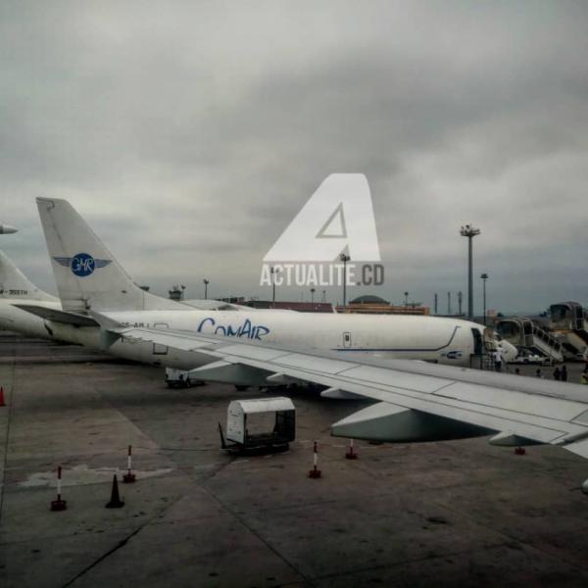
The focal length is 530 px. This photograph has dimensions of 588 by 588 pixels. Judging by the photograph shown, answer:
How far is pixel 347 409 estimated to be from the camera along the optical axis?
73.5 feet

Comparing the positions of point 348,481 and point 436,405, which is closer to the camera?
point 436,405

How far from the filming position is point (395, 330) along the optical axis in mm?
27578

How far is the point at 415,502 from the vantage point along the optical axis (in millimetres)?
11234

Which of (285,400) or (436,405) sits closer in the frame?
(436,405)

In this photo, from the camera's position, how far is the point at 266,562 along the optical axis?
838 centimetres

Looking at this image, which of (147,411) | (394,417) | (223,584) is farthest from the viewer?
(147,411)

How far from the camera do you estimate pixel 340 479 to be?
1269cm

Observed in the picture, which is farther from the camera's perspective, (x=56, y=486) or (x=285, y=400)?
(x=285, y=400)

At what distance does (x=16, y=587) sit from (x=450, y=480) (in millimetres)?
9438

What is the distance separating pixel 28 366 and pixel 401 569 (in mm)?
36495

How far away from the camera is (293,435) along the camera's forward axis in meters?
15.6

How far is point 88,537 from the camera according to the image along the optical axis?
9.29m

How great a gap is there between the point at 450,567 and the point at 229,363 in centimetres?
529

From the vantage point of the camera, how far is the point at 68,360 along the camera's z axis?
43.3m

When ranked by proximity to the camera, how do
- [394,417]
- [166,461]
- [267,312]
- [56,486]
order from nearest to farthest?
[394,417]
[56,486]
[166,461]
[267,312]

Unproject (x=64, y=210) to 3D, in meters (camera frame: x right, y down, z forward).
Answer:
(-11.82, -4.31, 27.05)

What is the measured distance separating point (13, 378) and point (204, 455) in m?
21.2

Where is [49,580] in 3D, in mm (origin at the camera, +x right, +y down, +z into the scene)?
(-3591, 4210, 7723)

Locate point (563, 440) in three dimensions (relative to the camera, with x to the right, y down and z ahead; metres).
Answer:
(2.53, 1.37, 4.93)

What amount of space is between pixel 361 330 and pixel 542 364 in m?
25.3

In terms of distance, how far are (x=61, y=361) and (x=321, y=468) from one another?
114 ft

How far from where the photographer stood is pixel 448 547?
897 centimetres
